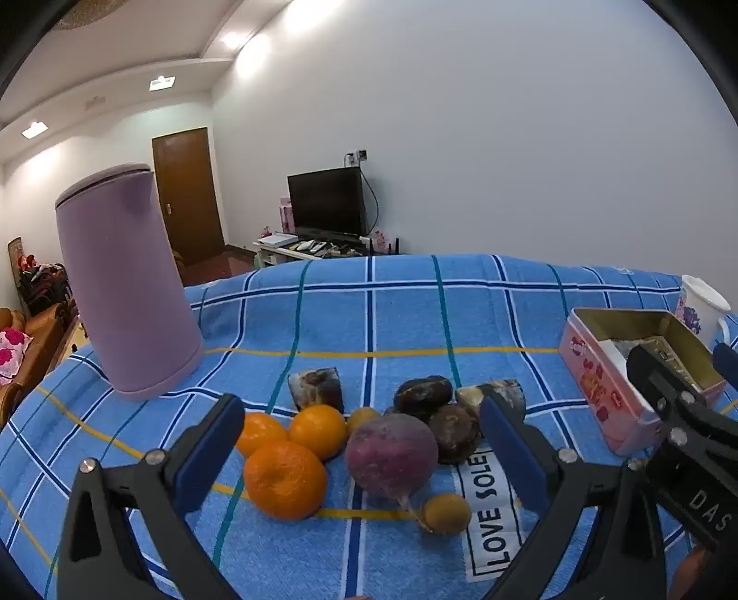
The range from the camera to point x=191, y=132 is 118.5 inches.
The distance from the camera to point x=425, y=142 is 50.7 inches.
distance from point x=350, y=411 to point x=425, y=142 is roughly 59.8 inches
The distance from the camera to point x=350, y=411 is 8.5 inches.
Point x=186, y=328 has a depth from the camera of 10.6 inches.
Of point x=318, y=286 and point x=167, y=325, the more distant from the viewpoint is point x=318, y=286.
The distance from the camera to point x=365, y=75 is 51.4 inches.
